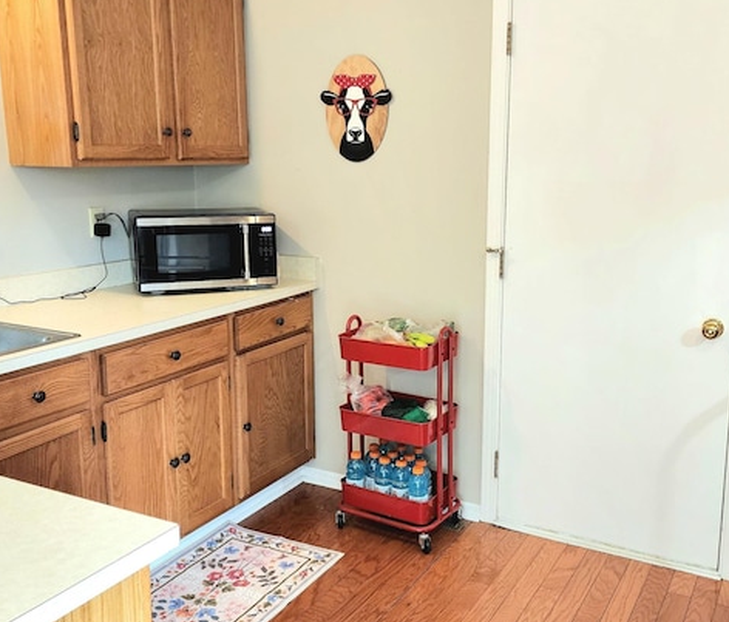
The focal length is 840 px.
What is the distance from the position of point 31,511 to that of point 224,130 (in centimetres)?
241

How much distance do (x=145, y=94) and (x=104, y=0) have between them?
1.12 feet

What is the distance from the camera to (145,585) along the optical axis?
1.18 m

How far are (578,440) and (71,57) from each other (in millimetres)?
2182

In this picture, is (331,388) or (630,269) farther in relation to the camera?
(331,388)

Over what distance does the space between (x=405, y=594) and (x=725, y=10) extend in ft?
6.86

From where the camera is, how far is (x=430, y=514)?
3115 mm

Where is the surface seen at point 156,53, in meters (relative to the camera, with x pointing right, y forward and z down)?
(-0.75, 3.00, -0.93)

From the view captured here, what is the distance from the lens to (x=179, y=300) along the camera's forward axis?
10.0ft

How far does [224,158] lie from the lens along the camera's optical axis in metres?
3.42

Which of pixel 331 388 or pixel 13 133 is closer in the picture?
pixel 13 133

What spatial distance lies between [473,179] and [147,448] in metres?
1.50

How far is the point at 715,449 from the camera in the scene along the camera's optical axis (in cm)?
285

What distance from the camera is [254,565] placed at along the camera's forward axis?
2924mm

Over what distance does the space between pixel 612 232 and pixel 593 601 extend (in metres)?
1.22

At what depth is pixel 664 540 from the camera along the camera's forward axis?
2978 millimetres

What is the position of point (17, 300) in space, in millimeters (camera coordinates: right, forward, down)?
(-1229, 2918, -39)

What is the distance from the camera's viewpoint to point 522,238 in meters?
3.05

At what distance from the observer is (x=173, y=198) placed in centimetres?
366

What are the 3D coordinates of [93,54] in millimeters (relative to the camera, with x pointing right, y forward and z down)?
(-896, 2749, -848)
